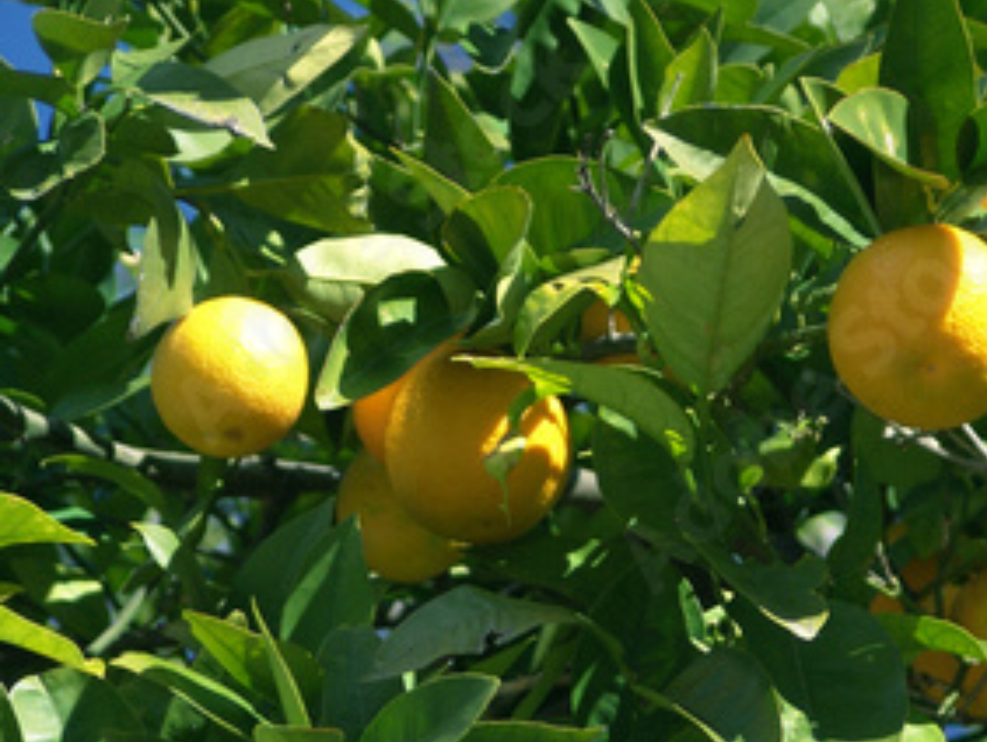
- What is the Euclidean distance between the ripe orange at (929,327) and the spot at (449,624) in m? A rough figure will do.
= 0.2
- Distance, the green leaf at (715,271) to the spot at (841,173) in m? A rough figure will do.
= 0.1
- Where along the depth axis is the green leaf at (715,271), counting from the camera in m? A rough figure will do.
= 1.2
- Which lies at the greater depth: the spot at (47,145) or the ripe orange at (929,327)?
= spot at (47,145)
